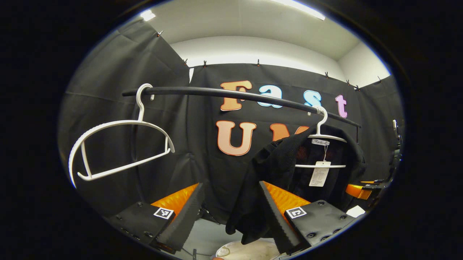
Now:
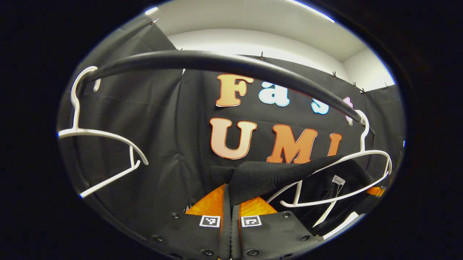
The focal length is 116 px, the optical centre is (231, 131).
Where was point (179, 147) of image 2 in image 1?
[190, 146]
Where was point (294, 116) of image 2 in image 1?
[289, 116]
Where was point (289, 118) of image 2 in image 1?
[284, 117]
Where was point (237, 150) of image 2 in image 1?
[240, 147]
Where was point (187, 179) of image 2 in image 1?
[197, 175]
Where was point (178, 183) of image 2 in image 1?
[189, 179]
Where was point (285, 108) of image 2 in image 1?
[281, 109]
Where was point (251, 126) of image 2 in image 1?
[251, 126]
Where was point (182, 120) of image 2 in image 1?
[191, 123]
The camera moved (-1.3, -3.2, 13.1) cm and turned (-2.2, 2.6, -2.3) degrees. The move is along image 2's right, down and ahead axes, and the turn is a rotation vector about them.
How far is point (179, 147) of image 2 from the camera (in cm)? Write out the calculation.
Same point in image 1: (190, 146)
Lens distortion: small
Without the rotation = (190, 146) rotated by (2.2, -2.6, 2.3) degrees = (184, 140)
Shift in y = 140 − 147 = -7 px, too small to triangulate
Depth by eye ≈ 76.1 cm
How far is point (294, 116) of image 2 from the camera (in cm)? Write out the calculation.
Same point in image 1: (289, 116)
Lens distortion: too large to triangulate
Depth by eye ≈ 71.1 cm
